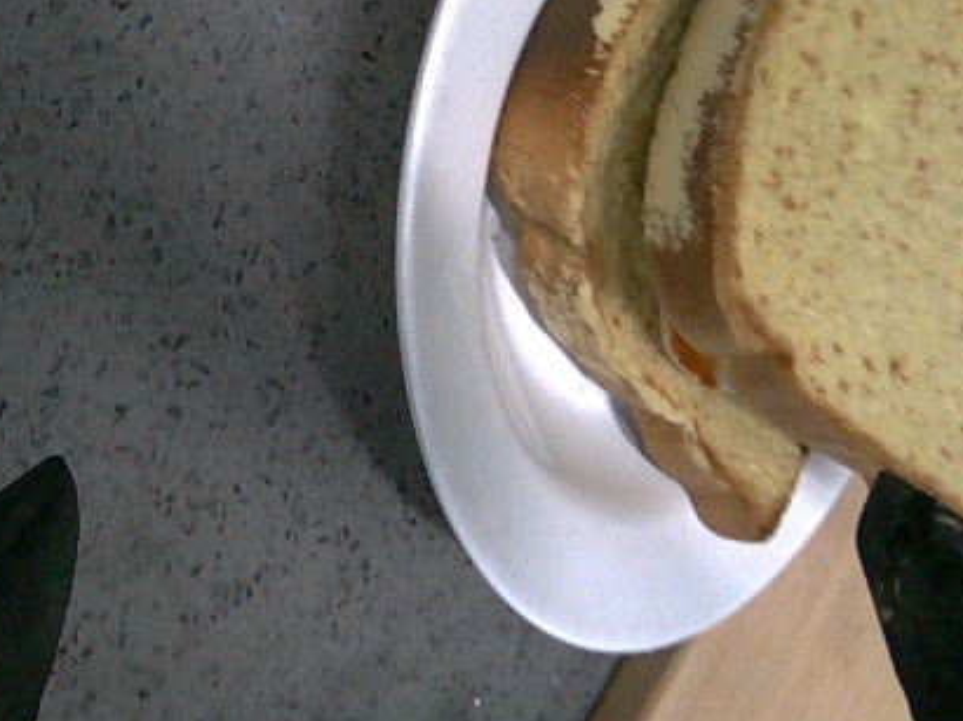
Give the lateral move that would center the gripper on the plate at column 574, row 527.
31 mm right
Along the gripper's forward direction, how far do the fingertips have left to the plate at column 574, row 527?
about 69 mm
